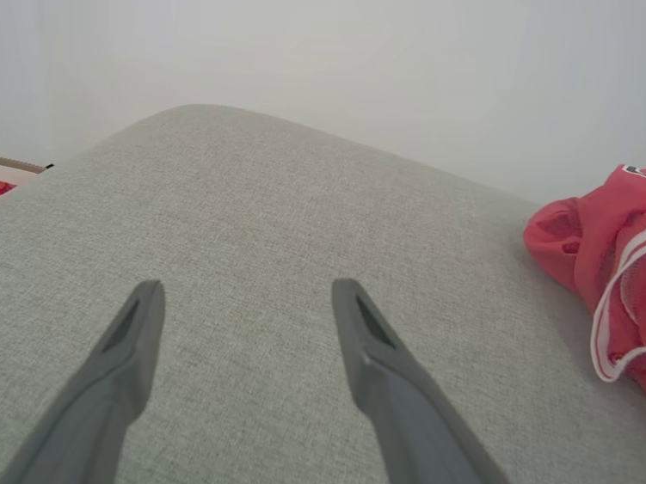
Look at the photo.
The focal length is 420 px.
The spot at pixel column 64, row 265 vs the spot at pixel column 118, row 68: is the first one nearer the camera? -> yep
The spot at pixel column 640, row 379 vs the spot at pixel column 38, row 342: is the first one nearer the camera? -> nope
The spot at pixel column 505, row 360 vs the spot at pixel column 551, row 38: is the first one nearer the camera? -> yep
Compute the depth of the spot at pixel column 396, row 462 in camera coordinates. -> The spot at pixel column 396, row 462 sits about 7.3 centimetres away.
